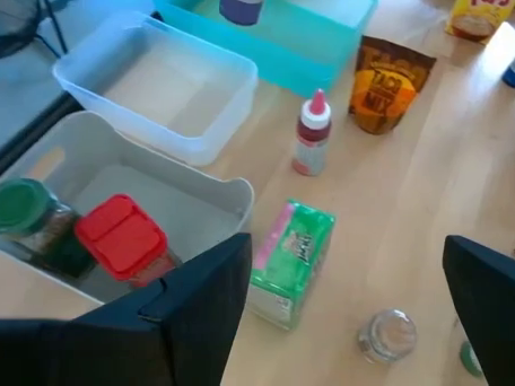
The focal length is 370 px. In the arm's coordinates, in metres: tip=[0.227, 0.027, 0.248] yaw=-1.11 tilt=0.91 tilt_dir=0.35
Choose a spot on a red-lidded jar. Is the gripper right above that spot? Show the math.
Red-lidded jar: pixel (119, 230)
Where the gripper would land: (285, 357)
Error right in the picture ≈ -0.138 m
Error up in the picture ≈ 0.079 m
Picture right, in the arm's axes = (cos(yaw), sin(yaw)) = (cos(-1.11), sin(-1.11)) = (0.445, -0.896)
Picture up, in the arm's axes = (-sin(yaw), cos(yaw)) = (0.896, 0.445)
Move = error right * picture right + error up * picture up = -0.138 * (0.445, -0.896) + 0.079 * (0.896, 0.445) = (0.009, 0.159) m
Target = tip + move = (0.227, 0.027) + (0.009, 0.159) = (0.236, 0.186) m
Distance to move = sqrt(0.009^2 + 0.159^2) = 0.159 m
Lined up (within 0.02 m)? 0.159 >= 0.02, so no
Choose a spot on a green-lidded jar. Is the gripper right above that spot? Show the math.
Green-lidded jar: pixel (14, 209)
Where the gripper would land: (285, 357)
Error right in the picture ≈ -0.201 m
Error up in the picture ≈ 0.080 m
Picture right, in the arm's axes = (cos(yaw), sin(yaw)) = (cos(-1.11), sin(-1.11)) = (0.445, -0.896)
Picture up, in the arm's axes = (-sin(yaw), cos(yaw)) = (0.896, 0.445)
Move = error right * picture right + error up * picture up = -0.201 * (0.445, -0.896) + 0.080 * (0.896, 0.445) = (-0.018, 0.216) m
Target = tip + move = (0.227, 0.027) + (-0.018, 0.216) = (0.209, 0.243) m
Distance to move = sqrt((-0.018)^2 + 0.216^2) = 0.217 m
Lined up (within 0.02 m)? 0.217 >= 0.02, so no
